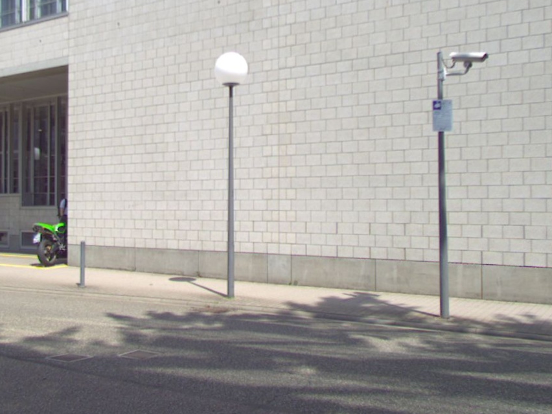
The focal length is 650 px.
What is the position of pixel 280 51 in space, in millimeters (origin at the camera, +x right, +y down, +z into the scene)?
(70, -2817, 12097)

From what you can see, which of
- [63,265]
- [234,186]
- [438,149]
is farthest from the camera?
[63,265]

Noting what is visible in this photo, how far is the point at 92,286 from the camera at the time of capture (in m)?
11.2

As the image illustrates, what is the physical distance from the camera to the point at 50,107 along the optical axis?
22.8 m

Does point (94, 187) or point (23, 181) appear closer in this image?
point (94, 187)

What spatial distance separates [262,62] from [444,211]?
502 cm

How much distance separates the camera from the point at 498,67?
10.4 metres

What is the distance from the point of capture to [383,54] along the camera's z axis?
11.2 metres

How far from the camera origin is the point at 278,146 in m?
12.2

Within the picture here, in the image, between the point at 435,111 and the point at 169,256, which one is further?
the point at 169,256

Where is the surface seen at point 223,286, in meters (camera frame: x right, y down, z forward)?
(-0.93, 1.32, 11.16)

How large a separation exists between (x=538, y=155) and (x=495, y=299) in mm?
2182

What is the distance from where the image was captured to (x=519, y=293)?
33.9ft

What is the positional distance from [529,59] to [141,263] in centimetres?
822

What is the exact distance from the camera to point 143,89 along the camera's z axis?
13.7m

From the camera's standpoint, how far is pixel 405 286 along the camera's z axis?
11101 mm

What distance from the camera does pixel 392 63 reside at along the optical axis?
11.2 meters

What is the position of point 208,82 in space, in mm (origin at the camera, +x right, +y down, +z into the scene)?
(-1376, -2444, 12921)

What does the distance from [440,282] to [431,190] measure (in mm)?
1438

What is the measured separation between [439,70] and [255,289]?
457 centimetres

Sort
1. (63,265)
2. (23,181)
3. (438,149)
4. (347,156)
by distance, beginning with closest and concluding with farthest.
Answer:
(438,149) < (347,156) < (63,265) < (23,181)

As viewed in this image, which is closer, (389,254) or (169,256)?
(389,254)

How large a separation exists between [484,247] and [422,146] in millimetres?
1832
